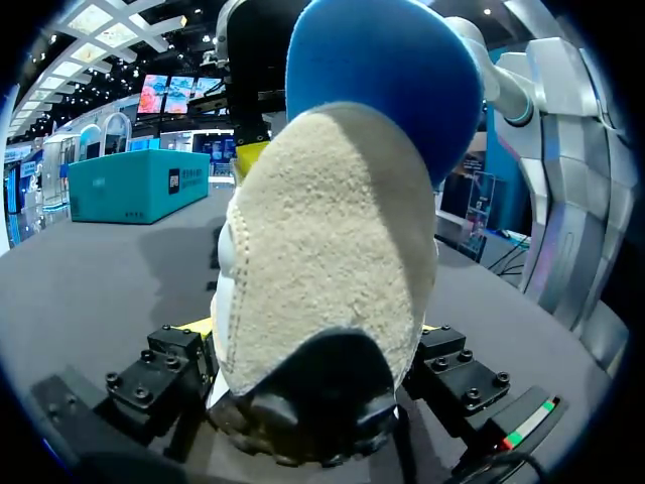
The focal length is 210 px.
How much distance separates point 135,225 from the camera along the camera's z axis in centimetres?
29.4

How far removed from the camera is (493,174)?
1.530 m

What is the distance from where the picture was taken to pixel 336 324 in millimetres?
44

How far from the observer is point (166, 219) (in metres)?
0.348

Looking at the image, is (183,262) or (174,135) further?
(174,135)

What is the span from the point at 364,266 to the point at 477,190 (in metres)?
2.599

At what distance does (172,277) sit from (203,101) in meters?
0.163

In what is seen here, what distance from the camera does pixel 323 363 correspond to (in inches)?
1.66

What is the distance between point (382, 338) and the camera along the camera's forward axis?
0.045m

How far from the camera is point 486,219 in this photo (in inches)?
66.43

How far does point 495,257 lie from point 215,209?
121.8 cm

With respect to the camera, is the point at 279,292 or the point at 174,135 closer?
the point at 279,292

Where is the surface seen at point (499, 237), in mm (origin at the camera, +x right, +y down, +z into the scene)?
(940, -20, 793)

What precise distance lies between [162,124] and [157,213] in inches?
241.27

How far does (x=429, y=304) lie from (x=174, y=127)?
20.436 ft

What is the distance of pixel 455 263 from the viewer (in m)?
0.307

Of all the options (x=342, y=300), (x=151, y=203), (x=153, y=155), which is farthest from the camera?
(x=151, y=203)

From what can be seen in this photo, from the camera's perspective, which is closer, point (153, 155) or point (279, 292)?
point (279, 292)

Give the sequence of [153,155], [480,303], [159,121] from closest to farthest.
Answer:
[480,303] → [153,155] → [159,121]

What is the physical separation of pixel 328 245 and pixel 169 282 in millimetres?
192

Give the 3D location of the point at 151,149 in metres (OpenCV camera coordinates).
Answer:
(-0.287, -0.160, 0.264)

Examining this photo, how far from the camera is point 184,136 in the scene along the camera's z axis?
13.290 feet

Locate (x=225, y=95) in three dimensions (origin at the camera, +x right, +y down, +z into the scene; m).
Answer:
(-0.065, -0.105, 0.116)
